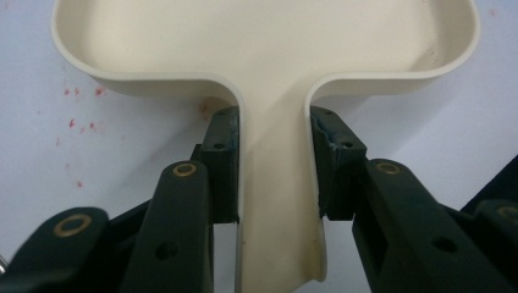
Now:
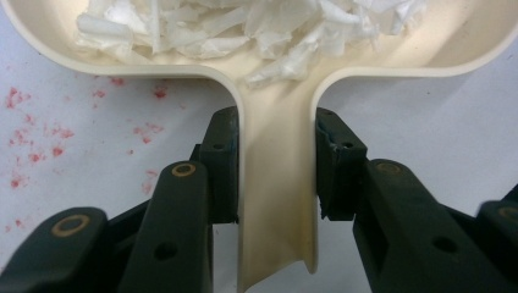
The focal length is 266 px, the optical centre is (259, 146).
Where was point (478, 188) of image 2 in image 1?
[489, 145]
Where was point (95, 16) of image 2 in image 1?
out of view
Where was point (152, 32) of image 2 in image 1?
out of view
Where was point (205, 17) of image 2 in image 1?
out of view
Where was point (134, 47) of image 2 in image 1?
out of view
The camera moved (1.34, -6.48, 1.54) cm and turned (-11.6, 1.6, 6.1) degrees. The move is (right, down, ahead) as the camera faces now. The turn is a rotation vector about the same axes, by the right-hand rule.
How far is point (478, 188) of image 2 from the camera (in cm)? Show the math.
Same point in image 1: (489, 145)
Lens distortion: small
Corrected for the turn = (489, 145) rotated by (11.6, -1.6, -6.1) degrees = (479, 67)
Shift in y = 67 - 188 = -121 px
Pixels from centre = 67 - 146 = -79 px
Depth = (focal length · move down - pixels from centre · move ahead) / shift = (266 · (-6.48) - (-79) · 1.54) / (-121) = (-1723.68 - (-121.66)) / (-121) = -1602.02 / (-121) = 13.2 cm
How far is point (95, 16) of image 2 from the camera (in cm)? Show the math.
Same point in image 1: out of view, so can't triangulate
Estimated depth ≈ 8.8 cm
